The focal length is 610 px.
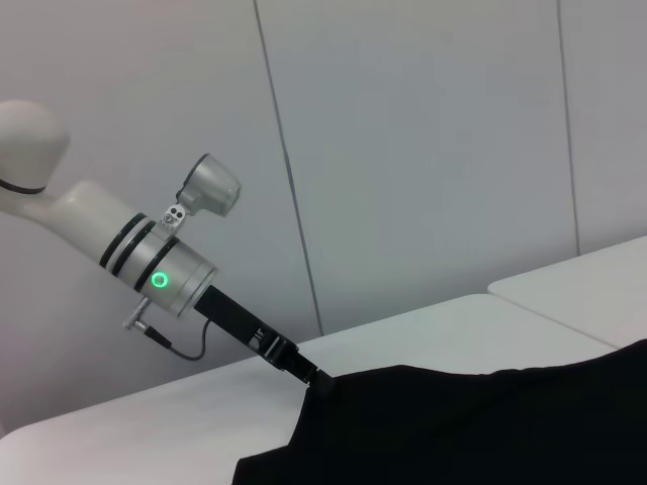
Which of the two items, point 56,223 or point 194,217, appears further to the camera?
point 194,217

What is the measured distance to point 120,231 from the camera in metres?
0.475

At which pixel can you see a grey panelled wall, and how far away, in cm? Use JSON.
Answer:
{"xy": [425, 152], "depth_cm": 82.2}

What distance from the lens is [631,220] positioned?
3.019ft

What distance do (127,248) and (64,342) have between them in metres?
0.351

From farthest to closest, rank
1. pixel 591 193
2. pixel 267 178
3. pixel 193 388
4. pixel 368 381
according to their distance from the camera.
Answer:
1. pixel 591 193
2. pixel 267 178
3. pixel 193 388
4. pixel 368 381

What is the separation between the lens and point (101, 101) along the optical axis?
0.711 meters

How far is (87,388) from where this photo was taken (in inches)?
30.55

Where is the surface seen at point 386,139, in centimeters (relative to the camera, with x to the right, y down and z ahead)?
(7.5, -13.8, 80.6)

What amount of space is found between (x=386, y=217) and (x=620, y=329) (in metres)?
0.322

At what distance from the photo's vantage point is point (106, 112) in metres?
0.715

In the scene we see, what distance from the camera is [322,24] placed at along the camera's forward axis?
75.2 cm

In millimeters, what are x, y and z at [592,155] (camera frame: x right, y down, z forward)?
(375, -128, 880)

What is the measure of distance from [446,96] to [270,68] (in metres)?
0.235

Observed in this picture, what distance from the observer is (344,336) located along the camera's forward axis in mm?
748

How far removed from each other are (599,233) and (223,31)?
60.4 centimetres

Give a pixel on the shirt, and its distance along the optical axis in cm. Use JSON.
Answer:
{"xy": [465, 425], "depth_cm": 48.9}

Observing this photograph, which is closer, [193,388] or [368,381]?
[368,381]

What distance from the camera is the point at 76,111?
2.319 ft
